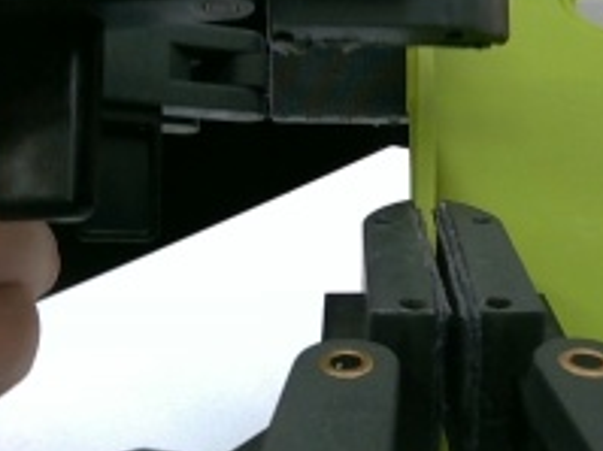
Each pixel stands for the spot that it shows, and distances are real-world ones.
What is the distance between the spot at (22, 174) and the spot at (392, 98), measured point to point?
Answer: 3.5 in or so.
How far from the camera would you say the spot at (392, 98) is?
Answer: The depth is 6.1 in.
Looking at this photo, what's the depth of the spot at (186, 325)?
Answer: About 15.2 in from the camera.
